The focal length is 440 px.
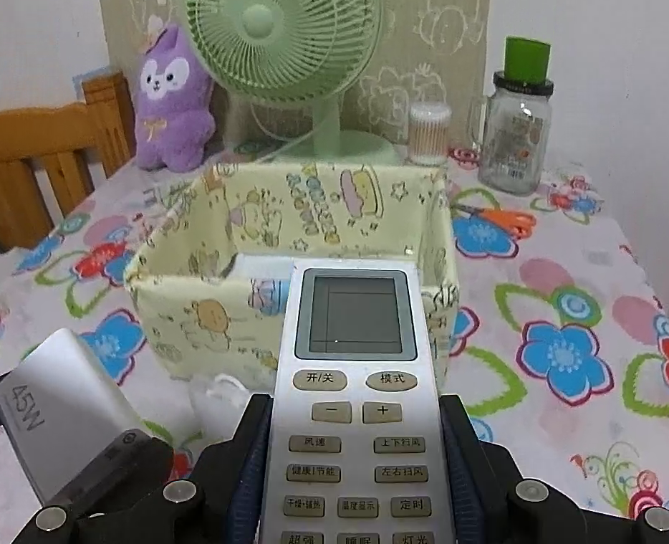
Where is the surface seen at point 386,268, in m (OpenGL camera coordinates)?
(0.018, 0.001, -0.151)

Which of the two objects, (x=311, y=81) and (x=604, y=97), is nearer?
(x=311, y=81)

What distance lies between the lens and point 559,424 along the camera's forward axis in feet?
0.84

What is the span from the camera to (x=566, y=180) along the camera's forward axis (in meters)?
0.54

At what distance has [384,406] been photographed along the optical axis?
10.8cm

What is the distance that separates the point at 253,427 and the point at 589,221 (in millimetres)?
487

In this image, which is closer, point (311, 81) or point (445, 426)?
point (445, 426)

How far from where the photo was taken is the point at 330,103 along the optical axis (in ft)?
1.67

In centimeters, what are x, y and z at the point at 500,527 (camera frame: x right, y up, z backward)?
(2.9, -4.6, -6.5)

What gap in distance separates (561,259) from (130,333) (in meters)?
0.41

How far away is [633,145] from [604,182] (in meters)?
0.08

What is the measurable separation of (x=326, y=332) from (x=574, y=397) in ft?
0.77

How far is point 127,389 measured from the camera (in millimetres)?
301

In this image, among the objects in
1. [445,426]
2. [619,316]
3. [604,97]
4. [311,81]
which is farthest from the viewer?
[604,97]

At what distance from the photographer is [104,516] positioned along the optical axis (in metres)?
0.07

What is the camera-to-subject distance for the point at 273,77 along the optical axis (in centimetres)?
41.0

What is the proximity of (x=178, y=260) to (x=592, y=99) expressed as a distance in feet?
1.98

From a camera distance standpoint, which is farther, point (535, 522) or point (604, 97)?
point (604, 97)

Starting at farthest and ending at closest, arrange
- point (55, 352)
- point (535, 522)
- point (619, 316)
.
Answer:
point (619, 316) → point (55, 352) → point (535, 522)

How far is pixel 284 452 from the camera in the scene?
99 mm

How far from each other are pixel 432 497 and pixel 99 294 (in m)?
0.40

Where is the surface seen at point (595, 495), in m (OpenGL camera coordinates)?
(0.160, -0.136, -0.211)

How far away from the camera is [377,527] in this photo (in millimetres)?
84
